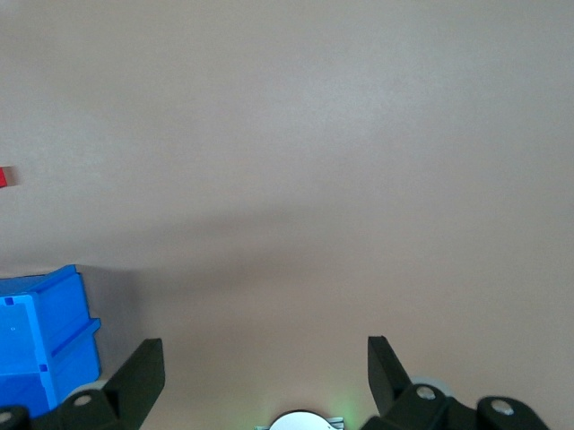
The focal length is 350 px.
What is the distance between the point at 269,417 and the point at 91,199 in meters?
0.571

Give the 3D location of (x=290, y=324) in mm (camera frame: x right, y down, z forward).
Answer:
(2, 215, 687)

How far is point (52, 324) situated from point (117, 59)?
18.42 inches

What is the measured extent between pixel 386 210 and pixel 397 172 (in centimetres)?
7.3

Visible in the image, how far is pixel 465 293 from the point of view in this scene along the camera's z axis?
66.2 centimetres

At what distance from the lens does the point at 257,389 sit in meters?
0.719

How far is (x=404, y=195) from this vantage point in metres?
0.630

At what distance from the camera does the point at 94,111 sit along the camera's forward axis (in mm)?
619

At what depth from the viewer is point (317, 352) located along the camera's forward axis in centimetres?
69.7

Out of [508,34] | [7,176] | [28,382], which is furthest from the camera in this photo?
[28,382]

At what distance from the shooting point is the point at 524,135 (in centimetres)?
60.2

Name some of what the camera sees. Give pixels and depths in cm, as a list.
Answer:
- bin [45,340]: 54.5 cm
- red cube [3,177]: 64.0 cm

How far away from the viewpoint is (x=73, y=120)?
623 millimetres

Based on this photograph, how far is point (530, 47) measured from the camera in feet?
1.886

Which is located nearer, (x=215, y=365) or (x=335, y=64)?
(x=335, y=64)

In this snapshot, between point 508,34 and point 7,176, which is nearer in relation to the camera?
point 508,34

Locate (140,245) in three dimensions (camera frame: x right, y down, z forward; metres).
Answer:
(-0.286, 0.057, 0.666)

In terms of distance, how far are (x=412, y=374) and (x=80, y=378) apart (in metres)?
0.639
